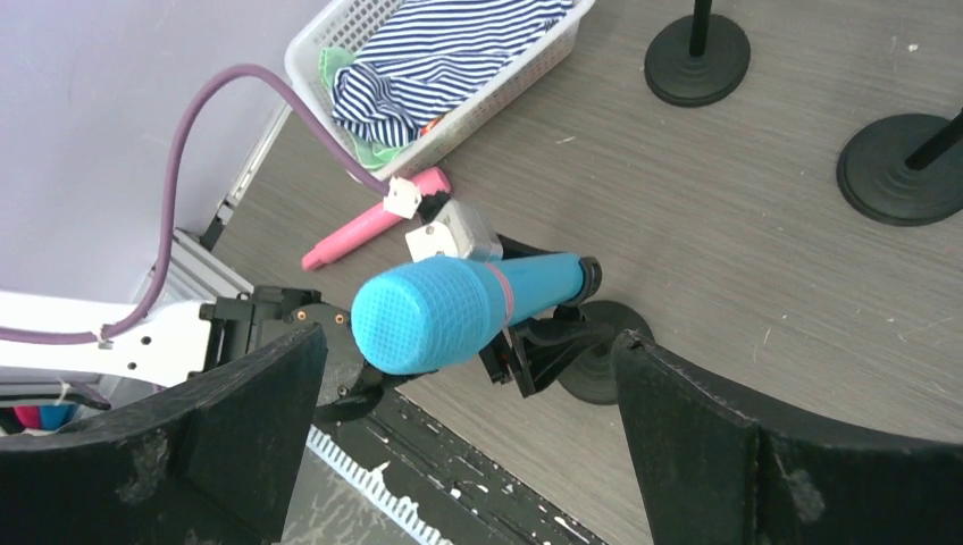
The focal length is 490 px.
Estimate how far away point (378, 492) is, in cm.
59.1
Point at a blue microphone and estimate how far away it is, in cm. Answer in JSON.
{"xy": [433, 309], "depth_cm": 18.9}
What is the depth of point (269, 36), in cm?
77.3
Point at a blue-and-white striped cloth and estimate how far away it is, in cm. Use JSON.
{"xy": [446, 42], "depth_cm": 62.0}
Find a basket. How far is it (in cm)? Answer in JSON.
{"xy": [342, 27], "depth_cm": 64.7}
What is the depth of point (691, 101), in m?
0.548
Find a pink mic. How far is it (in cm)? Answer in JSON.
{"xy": [376, 220], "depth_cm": 63.4}
